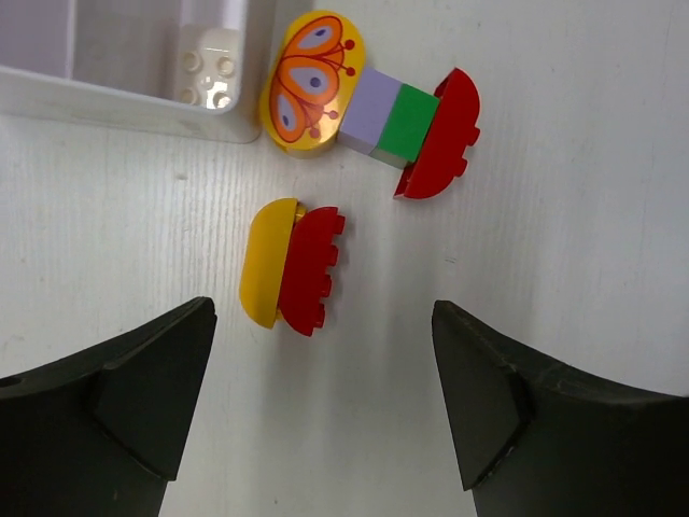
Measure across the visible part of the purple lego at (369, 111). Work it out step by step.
True size ≈ 1.8 cm
Opposite edges: (350, 103), (386, 118)
Size in pixels = √((386 − 350)² + (118 − 103)²) = 39 px
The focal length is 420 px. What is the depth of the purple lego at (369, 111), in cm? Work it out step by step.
Depth = focal length × true size / size in pixels = 420 × 1.8 / 39 = 19.4 cm
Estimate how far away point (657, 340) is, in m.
0.244
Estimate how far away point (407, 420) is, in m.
0.243
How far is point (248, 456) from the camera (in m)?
0.242
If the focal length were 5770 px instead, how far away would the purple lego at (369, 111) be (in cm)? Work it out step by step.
Depth = focal length × true size / size in pixels = 5770 × 1.8 / 39 = 266.3 cm
